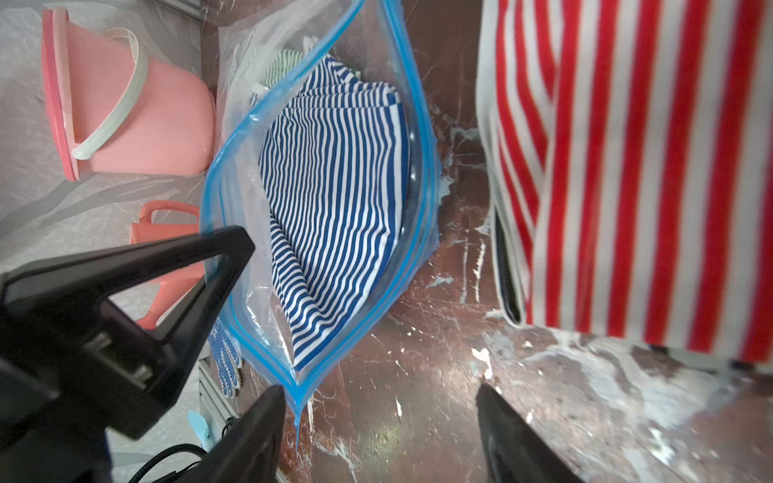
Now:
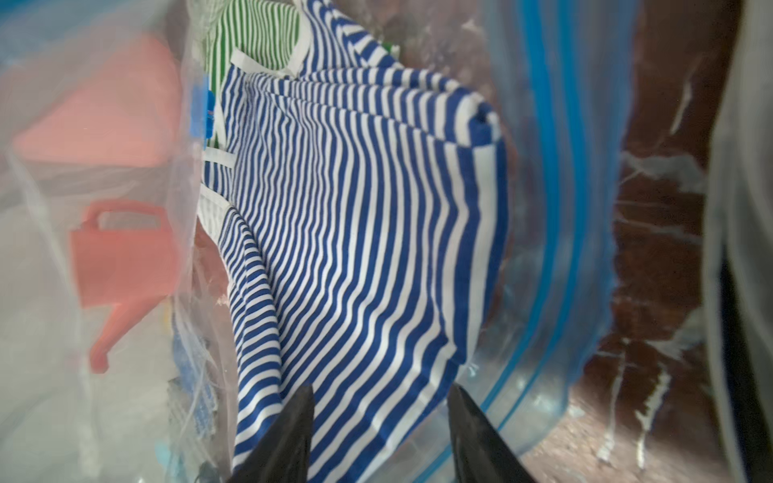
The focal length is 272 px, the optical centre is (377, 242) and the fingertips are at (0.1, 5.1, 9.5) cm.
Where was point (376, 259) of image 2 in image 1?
[349, 198]
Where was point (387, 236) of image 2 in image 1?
[354, 181]
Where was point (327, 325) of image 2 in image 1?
[325, 251]
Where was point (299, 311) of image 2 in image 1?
[307, 249]
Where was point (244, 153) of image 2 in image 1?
[261, 154]
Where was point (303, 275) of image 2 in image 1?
[305, 225]
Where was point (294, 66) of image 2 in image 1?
[297, 88]
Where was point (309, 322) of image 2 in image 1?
[314, 253]
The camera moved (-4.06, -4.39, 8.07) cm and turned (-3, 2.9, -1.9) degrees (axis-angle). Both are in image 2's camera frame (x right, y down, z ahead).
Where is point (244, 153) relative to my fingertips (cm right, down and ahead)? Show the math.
In image 1: (261, 154)
Lens distortion: small, but non-square pixels can throw off triangulation
Depth ~ 23.5 cm
Right of the camera ~ -11.5 cm
Down from the camera ~ -7.2 cm
Offset = (right, down, depth) - fingertips = (-11.5, -7.2, 23.5) - (0.1, 5.1, 9.5) = (-11.6, -12.3, 14.0) cm
Between the fingers? no
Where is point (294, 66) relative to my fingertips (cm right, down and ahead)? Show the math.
In image 1: (297, 88)
Lens distortion: small
With the camera's turn undone = (297, 88) rotated by (3, -2.9, 1.9) degrees = (285, 63)
Shift in x = 285 - 294 = -9 px, too small to triangulate
Depth ~ 18.4 cm
Right of the camera ~ -5.6 cm
Down from the camera ~ -11.1 cm
Offset = (right, down, depth) - fingertips = (-5.6, -11.1, 18.4) - (0.1, 5.1, 9.5) = (-5.7, -16.2, 8.9) cm
Between the fingers? no
